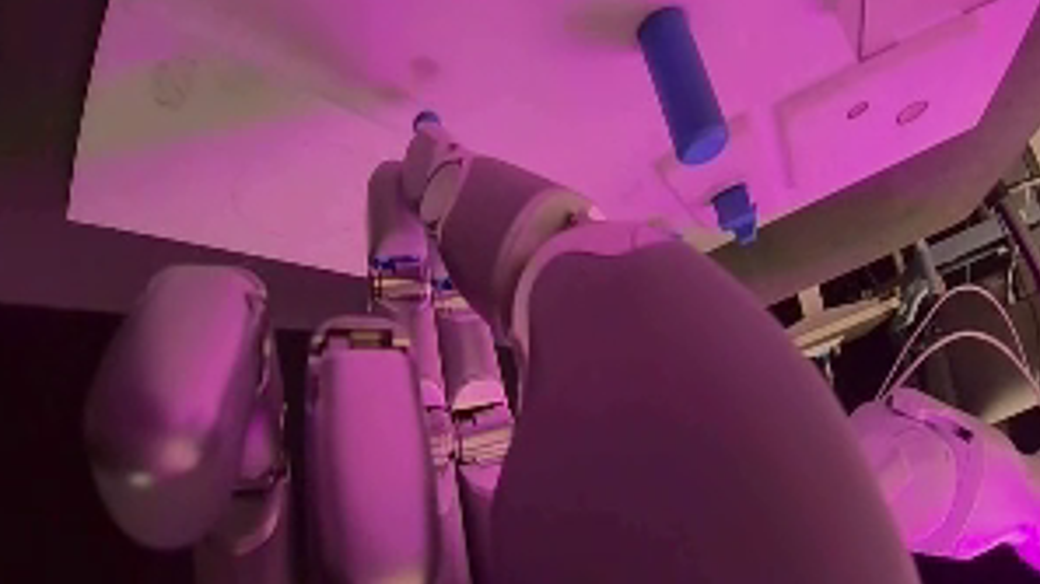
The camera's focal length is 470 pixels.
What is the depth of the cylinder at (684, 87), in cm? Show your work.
Actual size ≈ 4.2 cm
Edges: (660, 13), (707, 159)
Size in pixels = √((707 - 660)² + (159 - 13)²) = 153 px
Depth = focal length × actual size / size in pixels = 470 × 4.2 / 153 = 12.9 cm
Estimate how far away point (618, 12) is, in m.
0.142
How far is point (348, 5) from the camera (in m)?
0.115
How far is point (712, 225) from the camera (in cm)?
31.9
